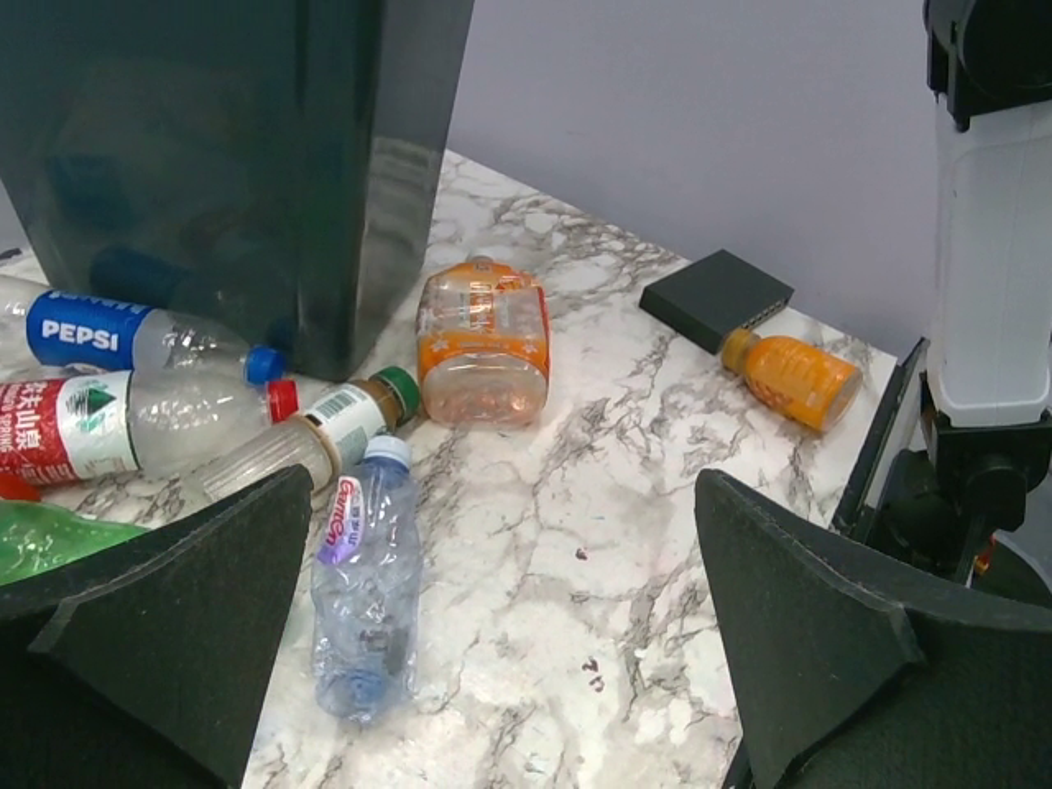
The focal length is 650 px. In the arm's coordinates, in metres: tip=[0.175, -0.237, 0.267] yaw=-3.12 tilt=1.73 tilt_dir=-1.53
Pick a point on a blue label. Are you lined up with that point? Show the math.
Blue label: pixel (71, 329)
Going straight down, the gripper lands: below the image
Error right in the image ≈ -0.293 m
Error up in the image ≈ 0.278 m
Image right, in the arm's axes = (cos(yaw), sin(yaw)) = (cos(-3.12), sin(-3.12)) = (-1.000, -0.022)
Image up, in the arm's axes = (-sin(yaw), cos(yaw)) = (0.022, -1.000)
Move = error right × image right + error up × image up = -0.293 × (-1.000, -0.022) + 0.278 × (0.022, -1.000) = (0.299, -0.272) m
Target = tip + move = (0.175, -0.237) + (0.299, -0.272) = (0.474, -0.509) m
Distance to move = √(0.299² + (-0.272)²) = 0.404 m
Lined up (within 0.02 m)? 0.404 ≥ 0.02, so no
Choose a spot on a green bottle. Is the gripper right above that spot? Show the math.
Green bottle: pixel (45, 538)
Going straight down, the gripper lands: below the image
Error right in the image ≈ -0.214 m
Error up in the image ≈ 0.101 m
Image right, in the arm's axes = (cos(yaw), sin(yaw)) = (cos(-3.12), sin(-3.12)) = (-1.000, -0.022)
Image up, in the arm's axes = (-sin(yaw), cos(yaw)) = (0.022, -1.000)
Move = error right × image right + error up × image up = -0.214 × (-1.000, -0.022) + 0.101 × (0.022, -1.000) = (0.216, -0.096) m
Target = tip + move = (0.175, -0.237) + (0.216, -0.096) = (0.391, -0.333) m
Distance to move = √(0.216² + (-0.096)²) = 0.236 m
Lined up (within 0.02 m)? 0.236 ≥ 0.02, so no
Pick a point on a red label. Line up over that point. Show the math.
Red label: pixel (35, 456)
Going straight down, the gripper lands: below the image
Error right in the image ≈ -0.266 m
Error up in the image ≈ 0.174 m
Image right, in the arm's axes = (cos(yaw), sin(yaw)) = (cos(-3.12), sin(-3.12)) = (-1.000, -0.022)
Image up, in the arm's axes = (-sin(yaw), cos(yaw)) = (0.022, -1.000)
Move = error right × image right + error up × image up = -0.266 × (-1.000, -0.022) + 0.174 × (0.022, -1.000) = (0.270, -0.168) m
Target = tip + move = (0.175, -0.237) + (0.270, -0.168) = (0.445, -0.405) m
Distance to move = √(0.270² + (-0.168)²) = 0.318 m
Lined up to begin with (within 0.02 m)? 0.318 ≥ 0.02, so no
